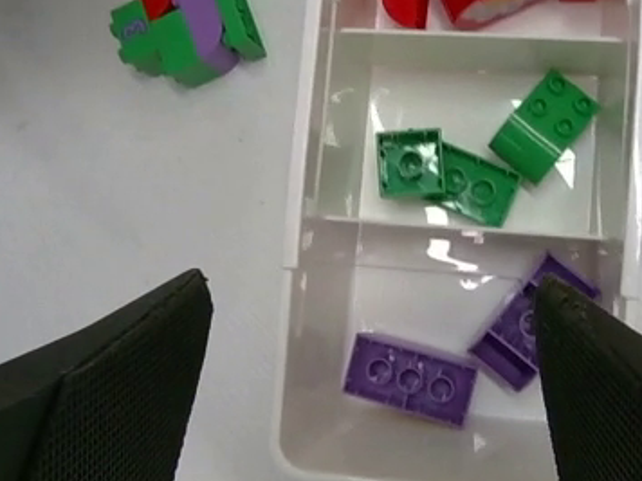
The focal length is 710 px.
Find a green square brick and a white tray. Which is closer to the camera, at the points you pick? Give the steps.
Green square brick: pixel (545, 127), depth ≈ 34.1 cm
White tray: pixel (408, 271), depth ≈ 37.7 cm
Comparison: 34.1 < 37.7
Closer to the camera: green square brick
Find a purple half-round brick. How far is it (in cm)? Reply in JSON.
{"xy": [195, 2], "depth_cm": 37.8}
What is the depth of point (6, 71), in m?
0.426
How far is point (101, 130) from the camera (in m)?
0.414
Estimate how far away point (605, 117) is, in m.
0.346
